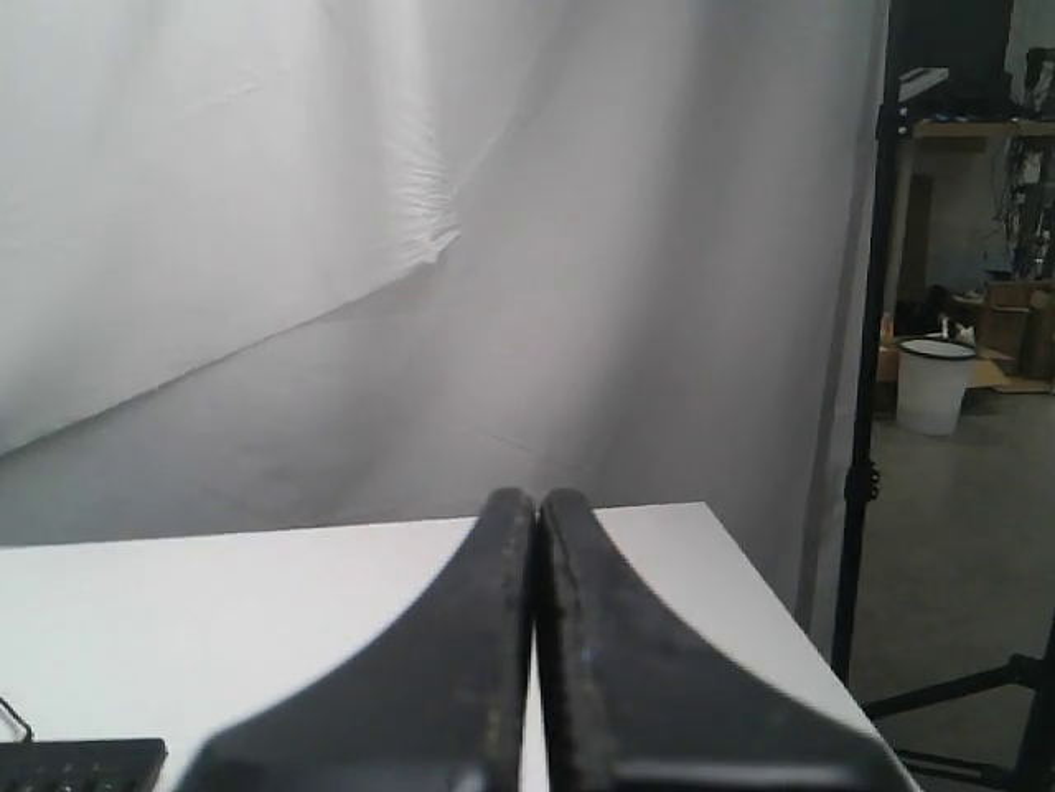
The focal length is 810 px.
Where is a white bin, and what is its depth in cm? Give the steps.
Location: (935, 367)
Edge pixels: (935, 434), (938, 339)
Size in pixels = sqrt((938 - 935)**2 + (434 - 339)**2) = 95 px
Physical size ~ 39.7 cm
Depth = focal length * physical size / size in pixels = 810 * 39.7 / 95 = 338.5 cm
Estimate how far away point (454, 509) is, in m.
1.003
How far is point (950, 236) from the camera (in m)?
4.038
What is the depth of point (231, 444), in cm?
93.6
